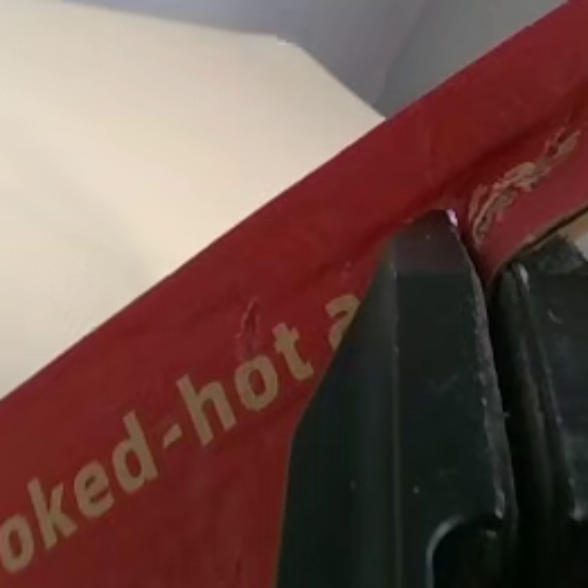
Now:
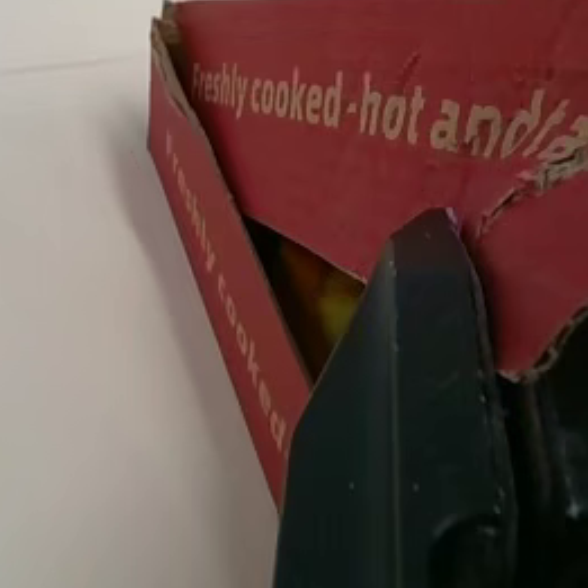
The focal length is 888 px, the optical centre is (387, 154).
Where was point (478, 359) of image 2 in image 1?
on the gripper
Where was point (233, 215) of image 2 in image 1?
out of view
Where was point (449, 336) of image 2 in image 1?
on the gripper
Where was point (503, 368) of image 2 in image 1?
on the gripper
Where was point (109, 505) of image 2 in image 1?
out of view
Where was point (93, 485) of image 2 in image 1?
out of view
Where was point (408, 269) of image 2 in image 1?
on the gripper
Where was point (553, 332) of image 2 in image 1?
on the gripper
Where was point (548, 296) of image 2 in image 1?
on the gripper
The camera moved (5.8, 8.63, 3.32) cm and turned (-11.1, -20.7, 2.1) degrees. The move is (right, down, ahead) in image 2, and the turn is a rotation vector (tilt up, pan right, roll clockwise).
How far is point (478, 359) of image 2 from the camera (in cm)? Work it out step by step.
Match in image 1: it moves with the camera, so can't triangulate
Depth by eye ≈ 6.6 cm
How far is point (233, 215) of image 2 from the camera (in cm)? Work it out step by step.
Match in image 1: out of view, so can't triangulate
Depth by eye ≈ 17.7 cm
